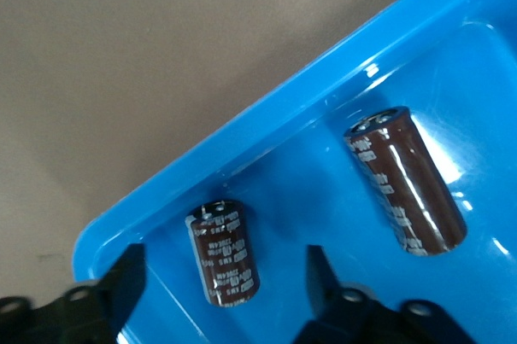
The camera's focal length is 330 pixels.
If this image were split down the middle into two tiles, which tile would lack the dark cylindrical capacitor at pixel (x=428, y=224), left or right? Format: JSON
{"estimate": "left"}
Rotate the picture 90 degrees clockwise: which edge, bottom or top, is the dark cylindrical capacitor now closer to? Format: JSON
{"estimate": "bottom"}
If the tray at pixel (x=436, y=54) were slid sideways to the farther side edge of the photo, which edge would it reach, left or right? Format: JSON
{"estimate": "left"}
